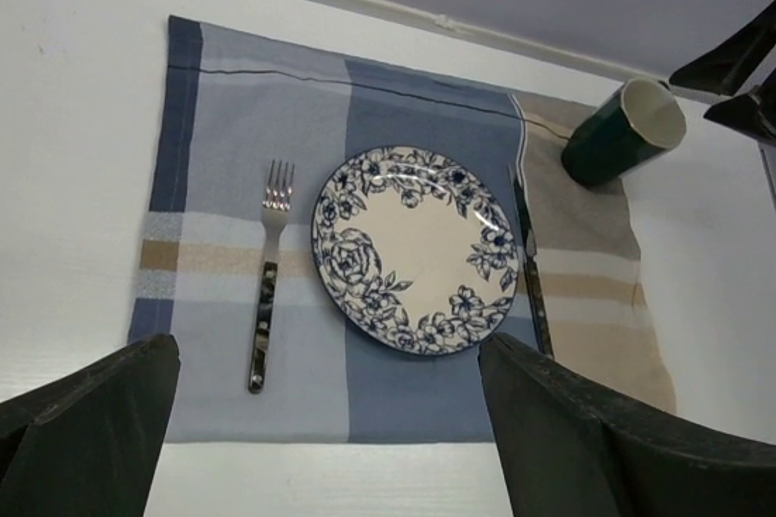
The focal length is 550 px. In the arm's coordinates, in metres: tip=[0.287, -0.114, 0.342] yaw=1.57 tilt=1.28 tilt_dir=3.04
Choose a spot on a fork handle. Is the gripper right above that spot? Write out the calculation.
Fork handle: pixel (269, 269)
Where the gripper would land: (218, 448)
Error right in the picture ≈ 0.031 m
Error up in the picture ≈ 0.152 m
Picture right, in the arm's axes = (cos(yaw), sin(yaw)) = (cos(1.57), sin(1.57)) = (0.001, 1.000)
Picture up, in the arm's axes = (-sin(yaw), cos(yaw)) = (-1.000, 0.001)
Move = error right × picture right + error up × picture up = 0.031 × (0.001, 1.000) + 0.152 × (-1.000, 0.001) = (-0.152, 0.031) m
Target = tip + move = (0.287, -0.114) + (-0.152, 0.031) = (0.135, -0.083) m
Length of the move = √((-0.152)² + 0.031²) = 0.155 m
Lined up (within 0.02 m)? 0.155 ≥ 0.02, so no
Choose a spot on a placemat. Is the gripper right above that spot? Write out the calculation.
Placemat: pixel (251, 100)
Where the gripper would land: (218, 448)
Error right in the picture ≈ 0.003 m
Error up in the picture ≈ 0.324 m
Picture right, in the arm's axes = (cos(yaw), sin(yaw)) = (cos(1.57), sin(1.57)) = (0.001, 1.000)
Picture up, in the arm's axes = (-sin(yaw), cos(yaw)) = (-1.000, 0.001)
Move = error right × picture right + error up × picture up = 0.003 × (0.001, 1.000) + 0.324 × (-1.000, 0.001) = (-0.324, 0.003) m
Target = tip + move = (0.287, -0.114) + (-0.324, 0.003) = (-0.037, -0.111) m
Length of the move = √((-0.324)² + 0.003²) = 0.324 m
Lined up (within 0.02 m)? 0.324 ≥ 0.02, so no
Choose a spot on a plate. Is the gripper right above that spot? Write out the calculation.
Plate: pixel (413, 244)
Where the gripper would land: (218, 448)
Error right in the picture ≈ 0.171 m
Error up in the picture ≈ 0.196 m
Picture right, in the arm's axes = (cos(yaw), sin(yaw)) = (cos(1.57), sin(1.57)) = (0.001, 1.000)
Picture up, in the arm's axes = (-sin(yaw), cos(yaw)) = (-1.000, 0.001)
Move = error right × picture right + error up × picture up = 0.171 × (0.001, 1.000) + 0.196 × (-1.000, 0.001) = (-0.196, 0.171) m
Target = tip + move = (0.287, -0.114) + (-0.196, 0.171) = (0.091, 0.057) m
Length of the move = √((-0.196)² + 0.171²) = 0.260 m
Lined up (within 0.02 m)? 0.260 ≥ 0.02, so no
